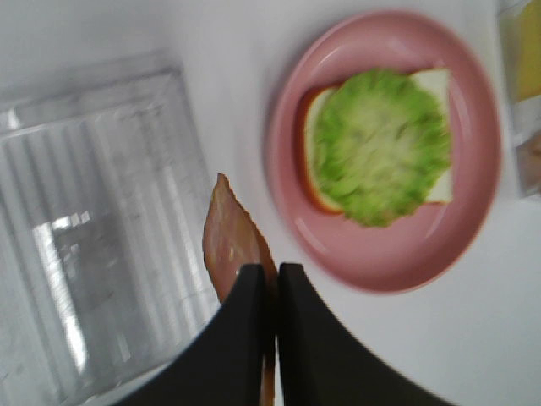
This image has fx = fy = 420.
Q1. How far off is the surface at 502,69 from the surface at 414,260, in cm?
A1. approximately 19.9 cm

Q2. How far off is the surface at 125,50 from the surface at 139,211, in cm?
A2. approximately 10.8 cm

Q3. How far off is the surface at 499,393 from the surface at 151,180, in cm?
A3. approximately 39.2 cm

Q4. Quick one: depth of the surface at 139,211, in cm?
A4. approximately 28.6 cm

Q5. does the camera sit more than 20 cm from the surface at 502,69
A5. yes

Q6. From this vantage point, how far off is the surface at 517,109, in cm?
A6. approximately 39.0 cm

